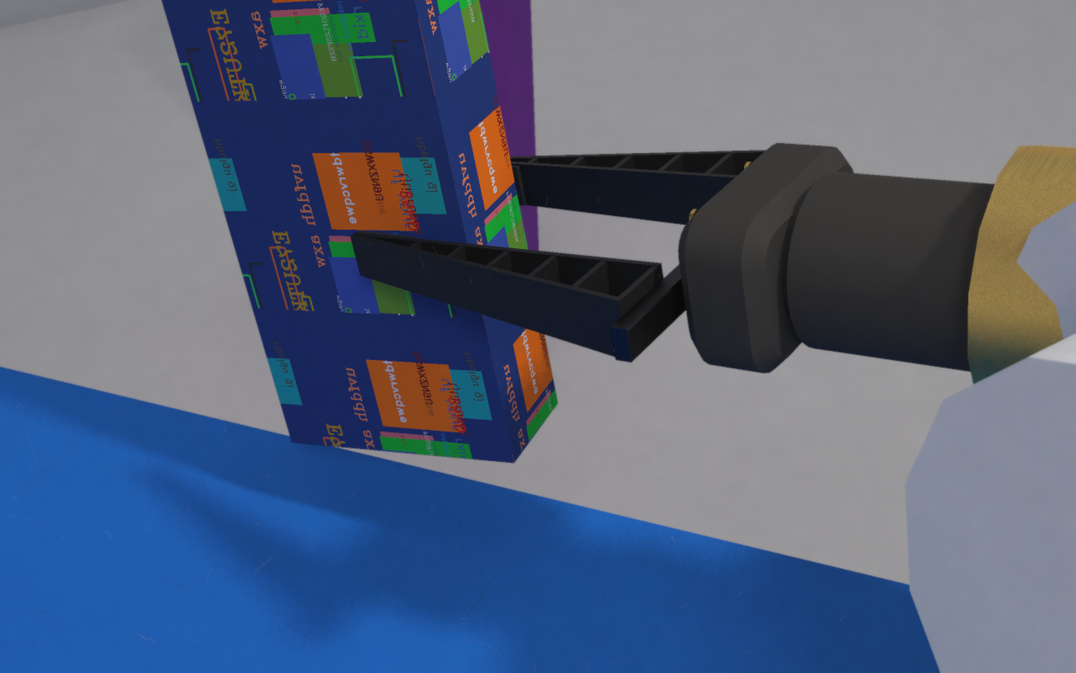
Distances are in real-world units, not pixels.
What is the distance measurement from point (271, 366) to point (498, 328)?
0.095 metres

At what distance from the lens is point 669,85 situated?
2.698 m

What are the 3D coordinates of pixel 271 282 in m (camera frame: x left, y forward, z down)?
(0.094, 0.540, -0.019)

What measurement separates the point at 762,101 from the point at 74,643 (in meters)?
2.231

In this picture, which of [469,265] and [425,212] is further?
[425,212]

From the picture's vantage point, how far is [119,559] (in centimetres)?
57.5

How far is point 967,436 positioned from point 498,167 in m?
0.302

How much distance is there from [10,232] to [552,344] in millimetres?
896

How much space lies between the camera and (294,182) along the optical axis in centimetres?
51.3

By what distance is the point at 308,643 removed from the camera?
53.8cm

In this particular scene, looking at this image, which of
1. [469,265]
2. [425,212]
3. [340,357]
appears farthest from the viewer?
[340,357]

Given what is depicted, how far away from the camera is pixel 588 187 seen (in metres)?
0.511

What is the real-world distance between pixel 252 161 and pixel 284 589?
0.158 metres

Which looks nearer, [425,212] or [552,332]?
[552,332]

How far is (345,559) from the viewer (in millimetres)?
571

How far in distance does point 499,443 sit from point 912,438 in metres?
1.463

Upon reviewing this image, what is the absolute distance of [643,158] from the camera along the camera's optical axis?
50.9 cm

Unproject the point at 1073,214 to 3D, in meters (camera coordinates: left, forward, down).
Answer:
(-0.122, 0.349, -0.028)

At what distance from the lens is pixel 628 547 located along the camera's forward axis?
57.2 cm

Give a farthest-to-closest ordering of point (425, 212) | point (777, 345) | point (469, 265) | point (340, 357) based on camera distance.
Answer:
point (340, 357) > point (425, 212) > point (469, 265) > point (777, 345)

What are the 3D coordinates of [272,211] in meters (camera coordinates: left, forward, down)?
(0.091, 0.524, -0.043)

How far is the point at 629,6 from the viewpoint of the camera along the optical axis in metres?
2.969
